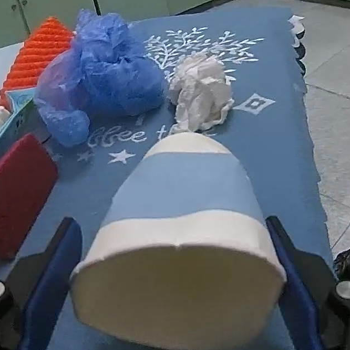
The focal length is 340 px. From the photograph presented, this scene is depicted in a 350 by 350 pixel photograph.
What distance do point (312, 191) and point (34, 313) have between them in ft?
0.525

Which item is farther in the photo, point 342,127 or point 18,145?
point 342,127

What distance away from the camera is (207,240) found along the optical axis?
0.083 metres

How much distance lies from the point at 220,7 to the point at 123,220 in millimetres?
2439

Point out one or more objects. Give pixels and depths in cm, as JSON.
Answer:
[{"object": "blue-and-white paper cup", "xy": [181, 221], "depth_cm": 9.1}]

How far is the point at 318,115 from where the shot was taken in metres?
1.062

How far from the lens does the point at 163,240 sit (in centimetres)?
8.4

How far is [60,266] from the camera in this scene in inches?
3.78

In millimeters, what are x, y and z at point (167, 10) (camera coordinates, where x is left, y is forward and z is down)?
(51, 2002, -1055)

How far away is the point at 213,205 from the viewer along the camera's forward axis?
0.324ft

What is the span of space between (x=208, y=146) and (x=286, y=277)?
67 millimetres

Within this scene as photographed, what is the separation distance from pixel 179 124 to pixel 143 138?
3.2cm

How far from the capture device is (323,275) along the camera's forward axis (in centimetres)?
8.4

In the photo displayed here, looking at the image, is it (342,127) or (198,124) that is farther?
(342,127)

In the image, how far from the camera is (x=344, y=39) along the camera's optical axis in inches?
58.49

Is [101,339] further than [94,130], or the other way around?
[94,130]

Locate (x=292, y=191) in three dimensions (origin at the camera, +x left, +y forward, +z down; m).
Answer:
(-0.066, 0.184, 0.010)

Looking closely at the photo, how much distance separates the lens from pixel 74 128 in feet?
0.717
